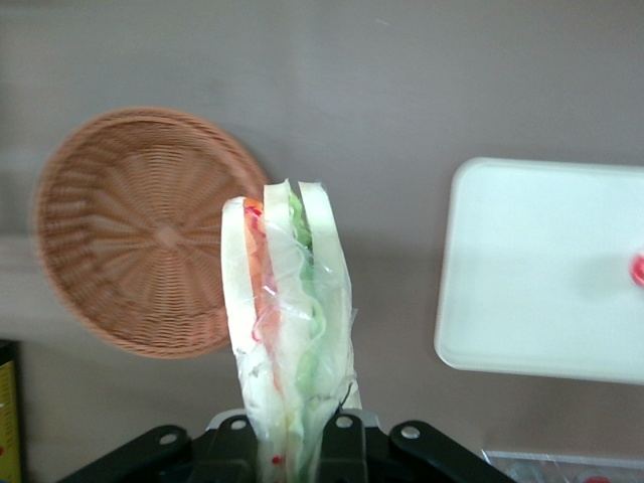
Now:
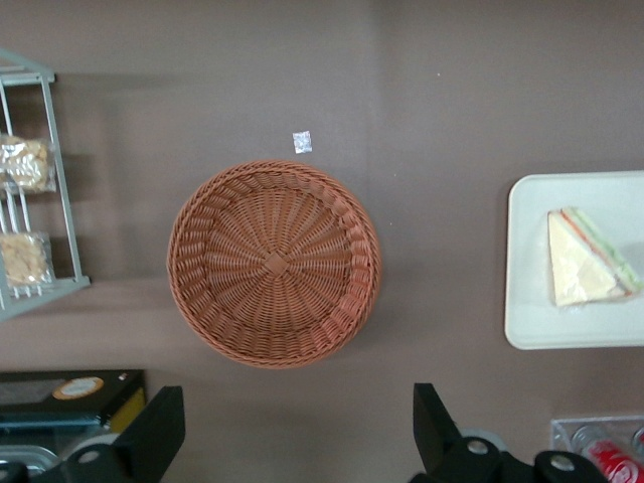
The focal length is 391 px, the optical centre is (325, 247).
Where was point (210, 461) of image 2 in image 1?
[90, 451]
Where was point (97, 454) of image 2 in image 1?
on the gripper
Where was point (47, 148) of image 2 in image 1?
out of view
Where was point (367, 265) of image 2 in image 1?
hidden
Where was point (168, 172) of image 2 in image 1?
[53, 115]
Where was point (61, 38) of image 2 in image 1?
out of view
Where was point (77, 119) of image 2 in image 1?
out of view
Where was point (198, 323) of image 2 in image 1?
[69, 296]
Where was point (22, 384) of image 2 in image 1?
out of view
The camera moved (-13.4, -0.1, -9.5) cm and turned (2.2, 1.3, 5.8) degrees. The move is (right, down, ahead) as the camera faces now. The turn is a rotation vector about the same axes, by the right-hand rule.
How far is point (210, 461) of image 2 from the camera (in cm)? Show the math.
Match in image 1: (90, 451)
Lens distortion: small
Corrected for the turn = (90, 451) rotated by (-2.2, -1.3, -5.8) degrees = (96, 498)
Shift in x = 96 − 210 = -114 px
Pixels from centre = 96 − 325 = -229 px
Depth = (focal length × move right − pixels from centre × move ahead) / shift = (391 × (-13.4) − (-229) × (-9.5)) / (-114) = (-5239.4 − 2175.5) / (-114) = -7414.9 / (-114) = 65.0 cm
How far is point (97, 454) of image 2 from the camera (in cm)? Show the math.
Match in image 1: it moves with the camera, so can't triangulate
Estimated depth ≈ 10.1 cm
